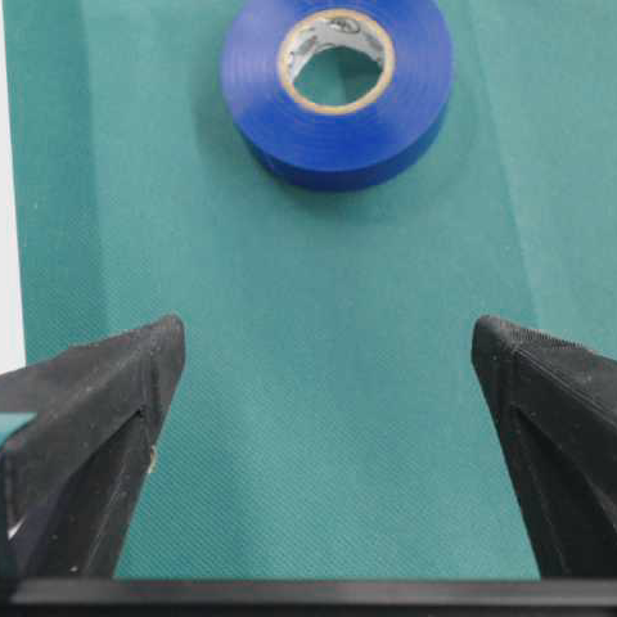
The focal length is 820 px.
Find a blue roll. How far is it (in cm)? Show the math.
Position in the image: (354, 147)
Opposite edges: (225, 95), (449, 95)
Size in the image = 449 − 225 = 224 px
True size ≈ 6.9 cm
Distance from the camera = focal length × true size ÷ size in the image = 820 × 6.9 ÷ 224 = 25.3 cm
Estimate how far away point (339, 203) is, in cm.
26.3
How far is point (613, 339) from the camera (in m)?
0.24
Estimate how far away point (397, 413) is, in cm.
24.3
